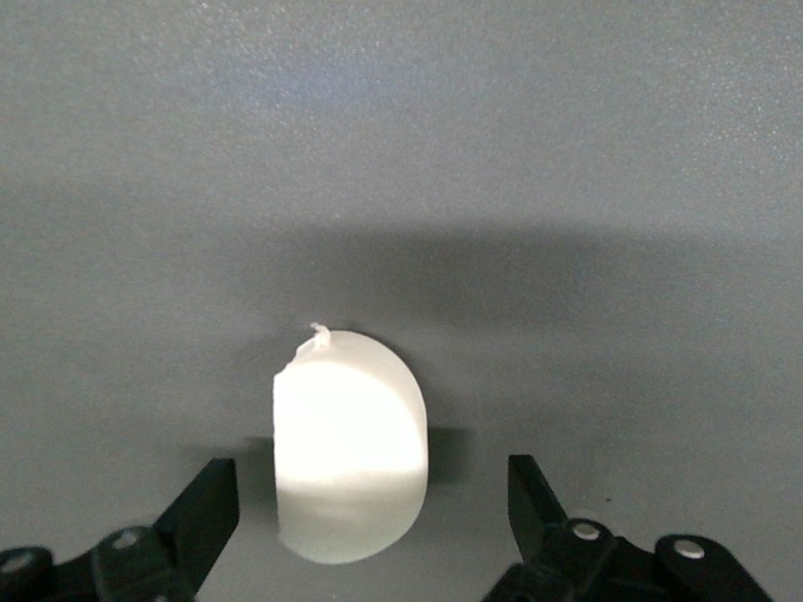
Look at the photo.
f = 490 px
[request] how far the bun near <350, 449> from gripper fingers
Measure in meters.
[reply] About 0.044 meters.
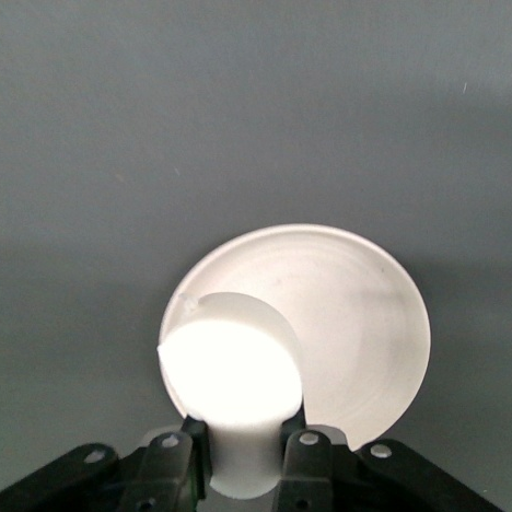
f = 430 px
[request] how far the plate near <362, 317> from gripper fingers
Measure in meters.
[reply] About 0.183 meters.
